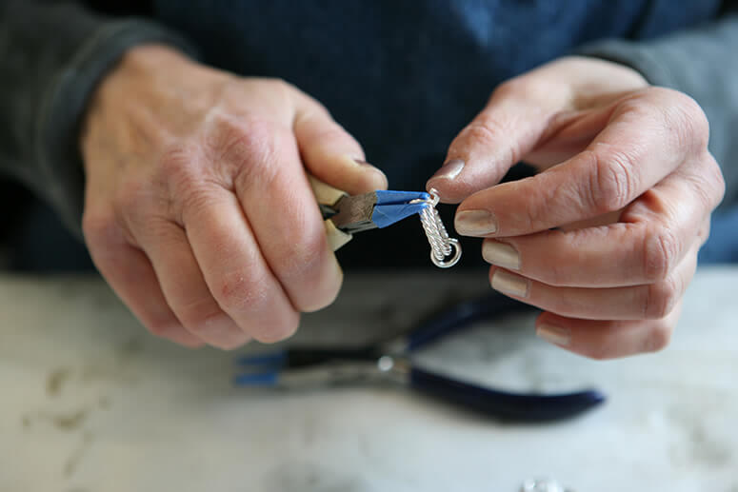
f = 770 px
- Where along the depth axis is the pliers near (408, 371), counting from the camera? No need to be exact. Reply in plain English.
- The depth is 10 in.
- Could you estimate how far the blue rubber grip near (504, 399) is from the camera? No need to be exact. Reply in plain English.
- Approximately 10 in.
- What's the length of the vector from the silver chain near (439, 235) to the point at (286, 34)? No need to be exact. Reply in plain English.
- About 5 in apart.
- distance camera the silver chain near (439, 235)
No need to be exact. Reply in plain English.
- The silver chain near (439, 235) sits about 9 in away.
